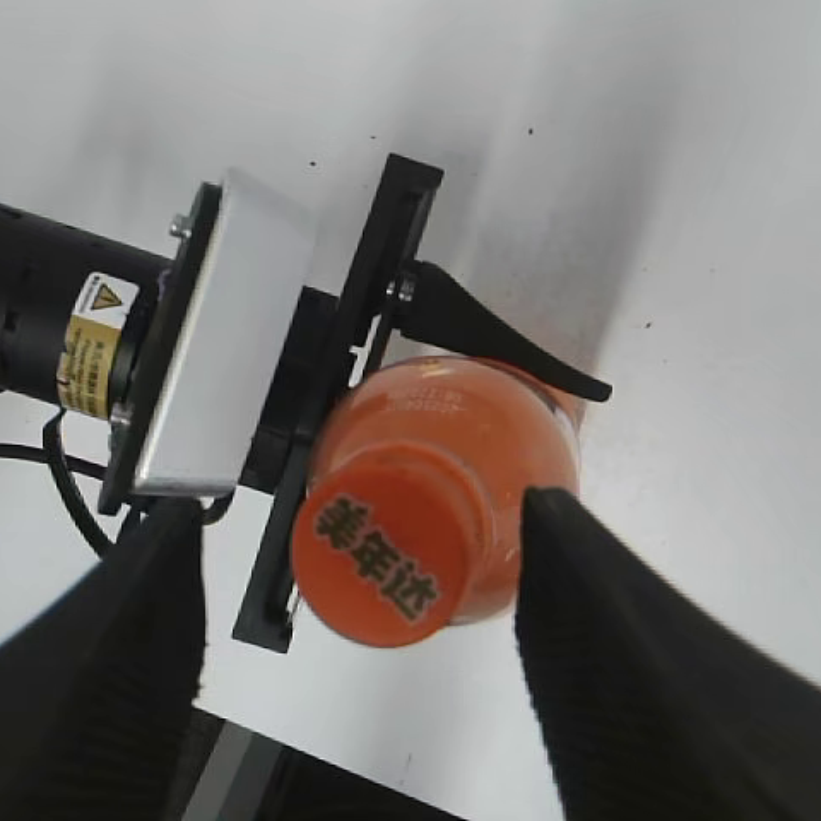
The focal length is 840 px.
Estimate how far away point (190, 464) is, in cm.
18.2
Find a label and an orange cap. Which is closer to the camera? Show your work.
Label: at (106, 298), depth ≈ 24.3 cm
Orange cap: at (389, 531), depth ≈ 12.8 cm
Compare the depths: 12.8 < 24.3
Closer: orange cap
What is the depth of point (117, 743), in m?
0.082
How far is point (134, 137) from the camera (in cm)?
40.3
